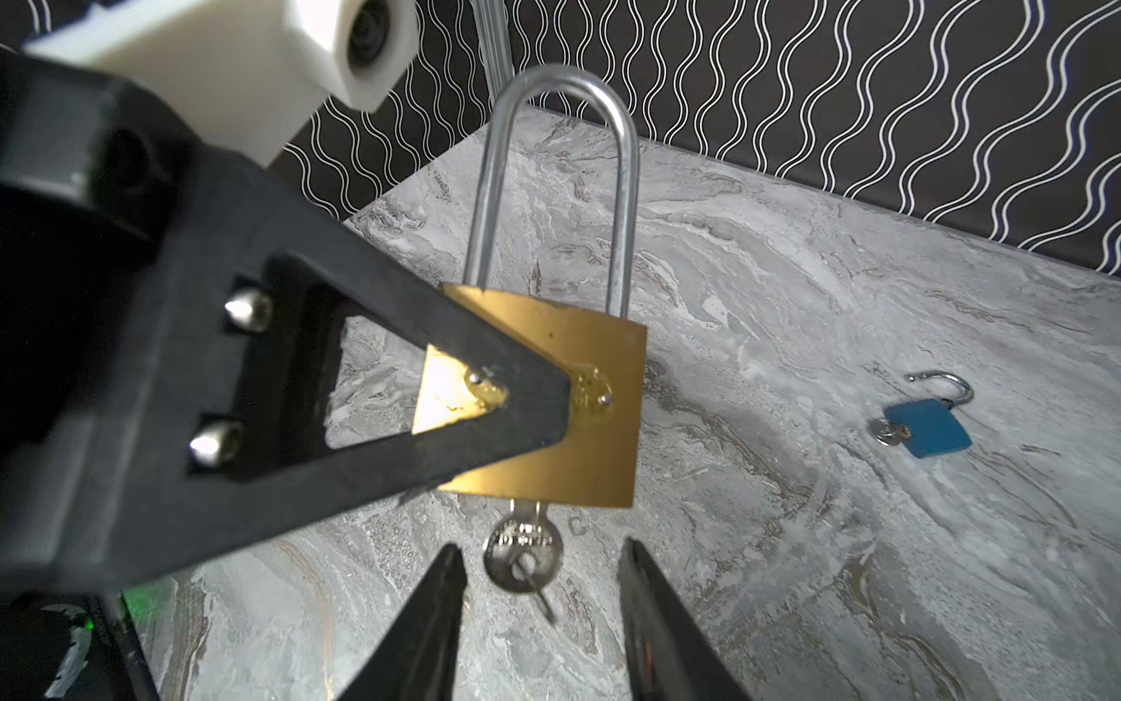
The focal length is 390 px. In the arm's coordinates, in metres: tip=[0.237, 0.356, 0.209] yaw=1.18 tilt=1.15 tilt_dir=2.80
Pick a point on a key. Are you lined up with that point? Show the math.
Key: pixel (523, 549)
Going straight down, the gripper lands at: (536, 564)
Gap right in the image ≈ -0.003 m
Gap up in the image ≈ 0.002 m
Image right, in the arm's axes = (cos(yaw), sin(yaw)) = (cos(1.18), sin(1.18)) = (0.381, 0.925)
Image up, in the arm's axes = (-sin(yaw), cos(yaw)) = (-0.925, 0.381)
Move = gap right × image right + gap up × image up = -0.003 × (0.381, 0.925) + 0.002 × (-0.925, 0.381) = (-0.003, -0.002) m
New position = tip + move = (0.237, 0.356) + (-0.003, -0.002) = (0.234, 0.354) m
Length of the move = √((-0.003)² + (-0.002)²) = 0.004 m
Lined up (within 0.02 m)? 0.004 < 0.02, so yes
